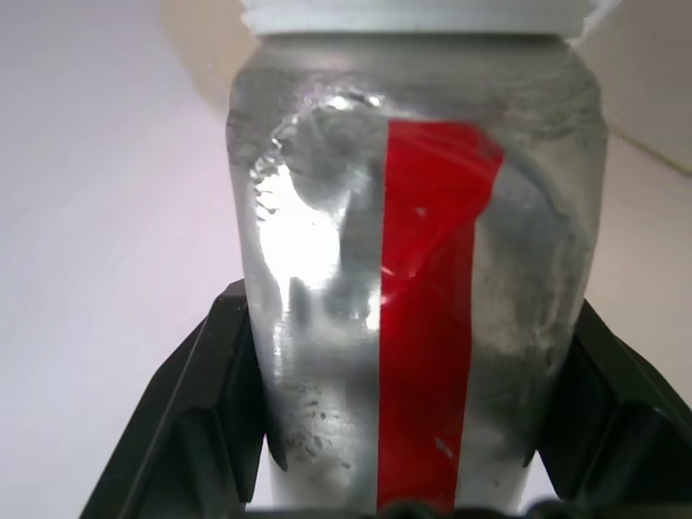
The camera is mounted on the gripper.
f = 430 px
How far does the point at (549, 403) lie from the point of view of this shot in mm? Tell me briefly.

The depth is 67 millimetres.

Report the point-to-point distance between the point at (376, 477) and the point at (539, 417). I need it in mm. Tell me briefly.

My estimate is 27 millimetres.

What is the distance between the camera and the point at (376, 477) in mm? Tell me briefly.

65 millimetres, roughly.

Could you work out the distance between the point at (549, 403) and the point at (223, 479) in mm? Tell me briefly.

It comes to 52 millimetres.

How far is the point at (223, 479) from where the picture was taken in mm? Tell me briefly.

The point at (223, 479) sits about 64 millimetres away.

Determine whether the point at (544, 417) is positioned at a distance of less than 50 millimetres from the camera. (yes/no)

no

the depth at the point at (341, 418) in mm? Tell me briefly.

Close to 62 millimetres.

camera to the point at (539, 417) distance pls
I need it in mm. Tell me briefly.

I'd estimate 66 millimetres.

